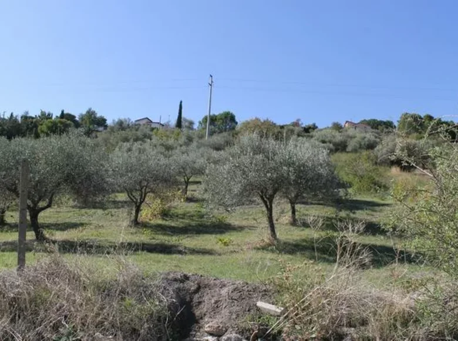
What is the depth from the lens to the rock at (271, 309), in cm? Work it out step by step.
Edge pixels: (255, 304), (282, 312)
Real size across the view ≈ 34.6 cm
Size in the image = sqrt((282 - 255)^2 + (312 - 304)^2) = 28 px
Focal length ≈ 430 px
Distance = focal length * real size / size in the image = 430 * 34.6 / 28 = 531.4 cm
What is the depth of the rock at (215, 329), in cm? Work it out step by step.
Edge pixels: (204, 325), (226, 331)
Real size across the view ≈ 27.3 cm
Size in the image = sqrt((226 - 204)^2 + (331 - 325)^2) = 23 px
Distance = focal length * real size / size in the image = 430 * 27.3 / 23 = 510.4 cm
